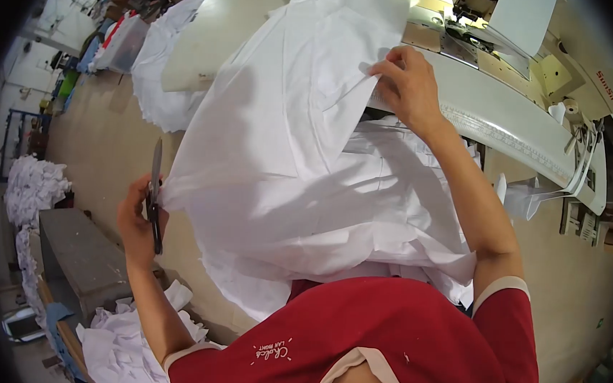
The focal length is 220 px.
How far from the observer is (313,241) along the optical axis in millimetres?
296

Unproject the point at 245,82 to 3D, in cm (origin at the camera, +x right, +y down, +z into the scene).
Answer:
(-8.1, -14.8, 26.6)

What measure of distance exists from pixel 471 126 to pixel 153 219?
18.06 inches

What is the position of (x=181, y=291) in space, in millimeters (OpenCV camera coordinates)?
(-714, 552, 1022)

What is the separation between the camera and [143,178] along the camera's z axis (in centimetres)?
20.4

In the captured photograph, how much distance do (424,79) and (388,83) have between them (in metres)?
0.052

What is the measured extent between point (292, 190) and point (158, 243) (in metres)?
0.253

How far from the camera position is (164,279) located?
115.4 centimetres

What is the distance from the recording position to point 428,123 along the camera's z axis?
24.4 centimetres

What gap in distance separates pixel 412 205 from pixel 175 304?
121.8cm

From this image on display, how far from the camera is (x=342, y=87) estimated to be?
0.299m

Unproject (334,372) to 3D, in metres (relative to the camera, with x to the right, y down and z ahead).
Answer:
(0.024, 0.166, 0.153)

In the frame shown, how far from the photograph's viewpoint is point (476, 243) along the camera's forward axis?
23.9 centimetres

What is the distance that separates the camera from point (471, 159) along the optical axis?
237 millimetres

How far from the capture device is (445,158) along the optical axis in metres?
0.246

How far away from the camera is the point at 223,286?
1.776 ft

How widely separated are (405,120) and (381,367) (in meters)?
0.284

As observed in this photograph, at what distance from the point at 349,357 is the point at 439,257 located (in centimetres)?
15.8
